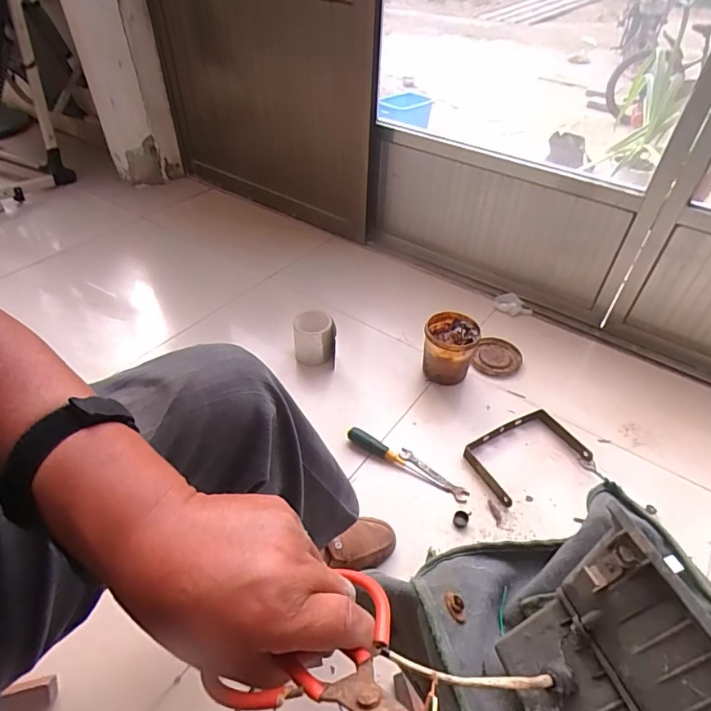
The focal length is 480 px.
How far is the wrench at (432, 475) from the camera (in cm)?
94.9
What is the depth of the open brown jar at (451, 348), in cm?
112.7
